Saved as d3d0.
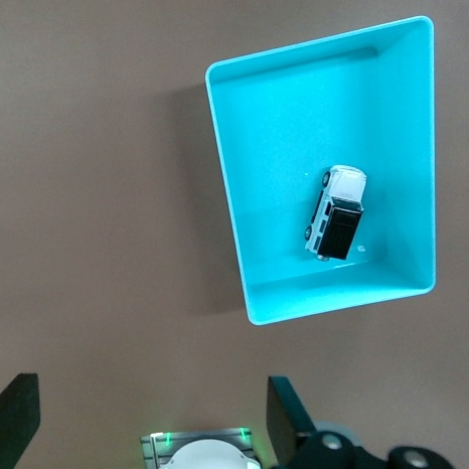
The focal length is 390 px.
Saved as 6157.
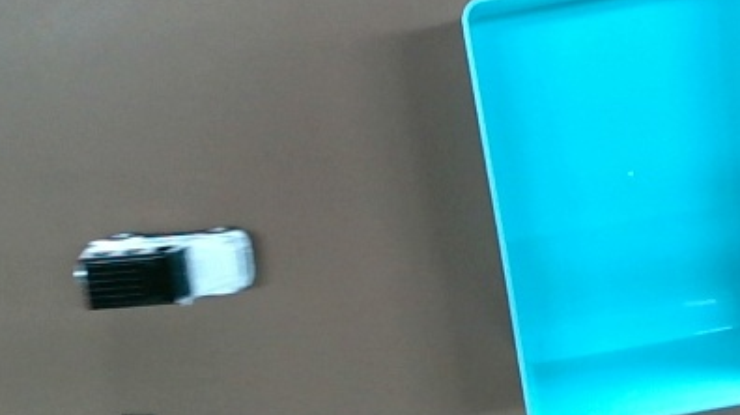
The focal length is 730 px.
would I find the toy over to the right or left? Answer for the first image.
right

